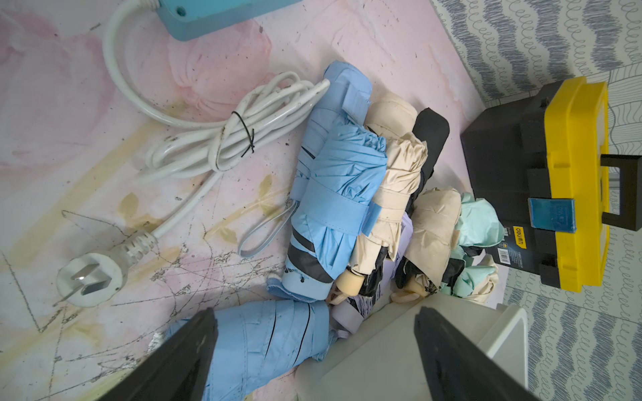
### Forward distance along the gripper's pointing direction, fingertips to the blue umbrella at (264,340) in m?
0.066

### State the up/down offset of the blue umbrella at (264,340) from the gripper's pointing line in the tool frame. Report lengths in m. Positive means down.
+0.117

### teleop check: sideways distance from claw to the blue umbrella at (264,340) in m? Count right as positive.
-0.048

